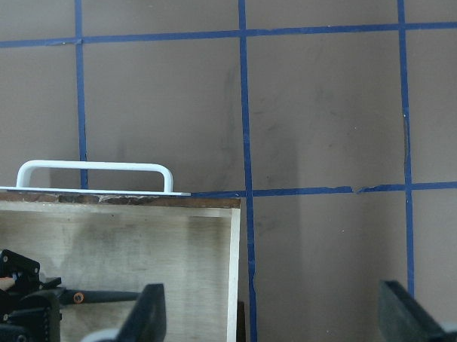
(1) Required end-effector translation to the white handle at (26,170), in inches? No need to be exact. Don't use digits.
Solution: left: ten inches, up: one inch, forward: nine inches
